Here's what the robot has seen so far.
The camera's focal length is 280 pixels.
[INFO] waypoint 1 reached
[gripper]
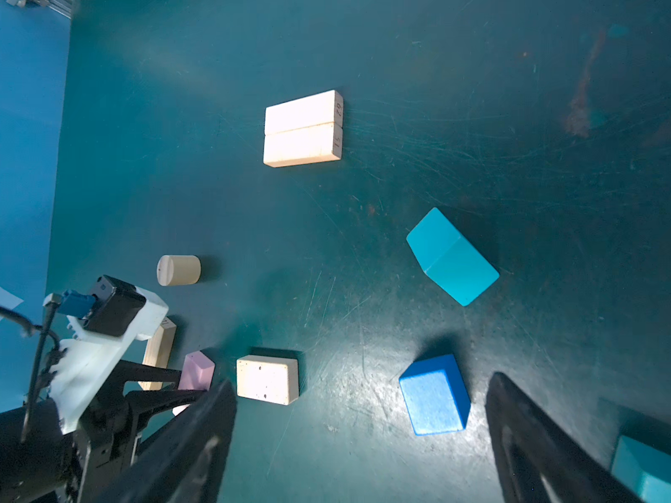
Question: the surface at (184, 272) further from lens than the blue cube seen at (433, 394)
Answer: yes

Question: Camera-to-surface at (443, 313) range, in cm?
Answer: 18.6 cm

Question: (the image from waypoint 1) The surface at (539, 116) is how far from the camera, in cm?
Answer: 15.8 cm

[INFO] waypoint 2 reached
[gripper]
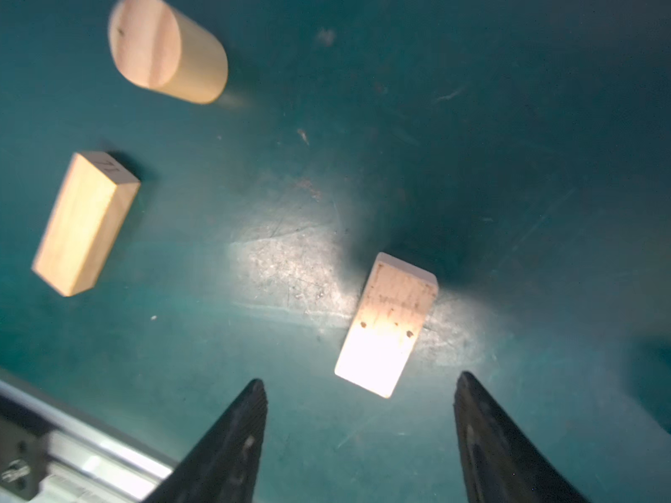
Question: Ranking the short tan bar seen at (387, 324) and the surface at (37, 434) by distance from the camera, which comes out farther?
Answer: the surface at (37, 434)

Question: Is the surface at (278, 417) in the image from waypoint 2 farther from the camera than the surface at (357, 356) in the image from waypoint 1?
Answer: no

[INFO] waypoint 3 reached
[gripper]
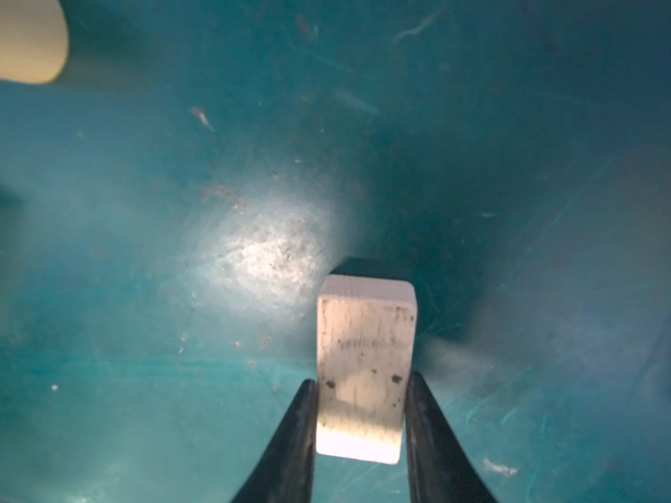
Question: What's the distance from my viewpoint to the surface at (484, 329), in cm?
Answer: 9.5 cm

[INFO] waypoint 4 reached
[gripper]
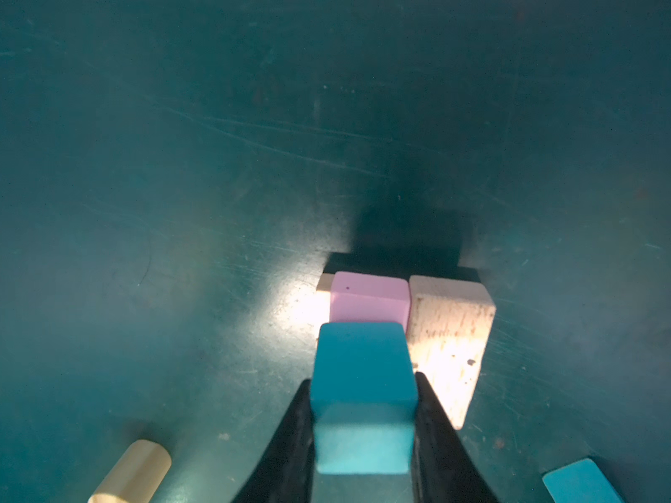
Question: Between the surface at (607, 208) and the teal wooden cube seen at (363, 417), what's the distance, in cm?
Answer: 11.7 cm

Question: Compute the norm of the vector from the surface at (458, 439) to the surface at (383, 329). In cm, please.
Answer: 3.6 cm

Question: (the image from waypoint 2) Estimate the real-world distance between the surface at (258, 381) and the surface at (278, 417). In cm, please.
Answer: 9.6 cm

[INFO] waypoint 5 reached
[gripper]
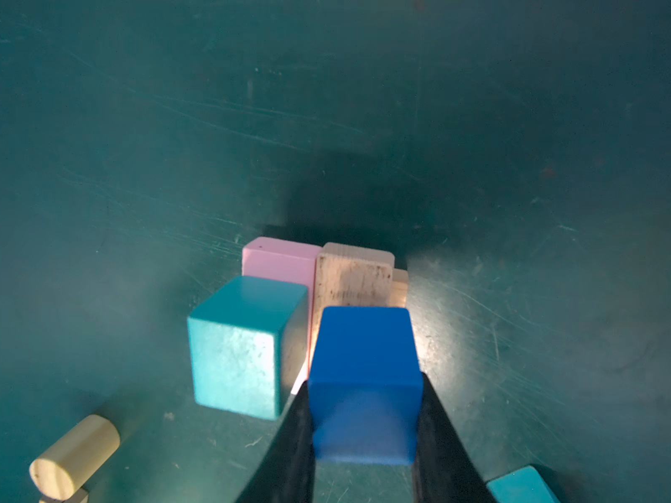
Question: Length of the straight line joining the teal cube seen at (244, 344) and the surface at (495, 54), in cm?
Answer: 12.7 cm

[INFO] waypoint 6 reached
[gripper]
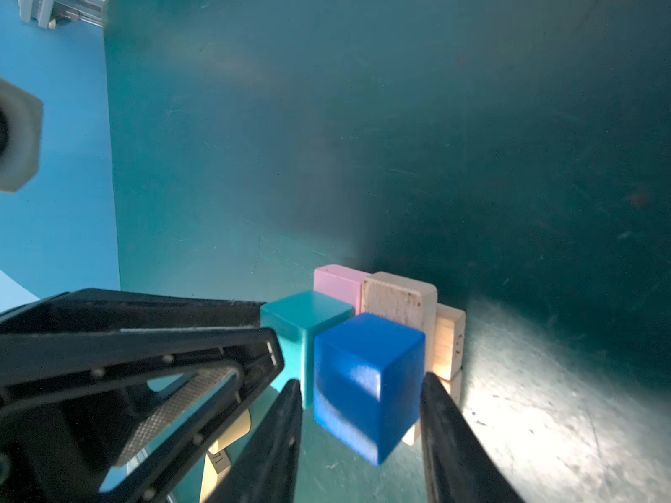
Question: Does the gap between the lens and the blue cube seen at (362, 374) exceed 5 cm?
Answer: yes

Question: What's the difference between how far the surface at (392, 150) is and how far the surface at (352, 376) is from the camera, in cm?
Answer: 4.5 cm

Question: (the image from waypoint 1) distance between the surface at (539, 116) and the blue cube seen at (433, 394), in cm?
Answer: 16.6 cm

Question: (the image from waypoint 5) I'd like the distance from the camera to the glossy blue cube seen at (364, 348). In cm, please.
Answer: 8.2 cm

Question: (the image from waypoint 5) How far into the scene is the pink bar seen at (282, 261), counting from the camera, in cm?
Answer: 11.0 cm

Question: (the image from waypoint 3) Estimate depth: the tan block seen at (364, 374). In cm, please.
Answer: 8.5 cm

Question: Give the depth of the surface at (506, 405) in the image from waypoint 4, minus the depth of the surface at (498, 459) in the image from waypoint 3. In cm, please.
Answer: 3.6 cm

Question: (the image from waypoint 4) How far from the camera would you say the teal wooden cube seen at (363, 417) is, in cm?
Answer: 7.9 cm

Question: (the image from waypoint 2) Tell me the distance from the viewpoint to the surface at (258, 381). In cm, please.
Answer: 9.7 cm

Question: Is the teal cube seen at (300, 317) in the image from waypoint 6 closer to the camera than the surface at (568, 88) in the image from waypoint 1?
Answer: yes

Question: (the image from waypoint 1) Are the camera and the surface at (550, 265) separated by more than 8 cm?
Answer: yes

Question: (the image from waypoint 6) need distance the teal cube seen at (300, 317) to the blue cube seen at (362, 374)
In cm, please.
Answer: 3.6 cm

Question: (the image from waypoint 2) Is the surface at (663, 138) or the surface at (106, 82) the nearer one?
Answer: the surface at (663, 138)

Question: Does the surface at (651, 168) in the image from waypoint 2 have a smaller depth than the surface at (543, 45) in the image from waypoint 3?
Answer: no

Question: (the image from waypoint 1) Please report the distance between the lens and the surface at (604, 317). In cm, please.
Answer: 14.3 cm

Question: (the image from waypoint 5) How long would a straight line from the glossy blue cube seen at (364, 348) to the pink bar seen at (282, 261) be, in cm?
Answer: 4.6 cm

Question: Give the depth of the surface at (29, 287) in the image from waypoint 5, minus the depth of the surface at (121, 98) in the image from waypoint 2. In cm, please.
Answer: 4.1 cm

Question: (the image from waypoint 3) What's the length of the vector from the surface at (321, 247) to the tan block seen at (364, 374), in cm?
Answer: 3.9 cm

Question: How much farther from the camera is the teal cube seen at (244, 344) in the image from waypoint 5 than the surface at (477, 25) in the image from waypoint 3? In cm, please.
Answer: 2.0 cm

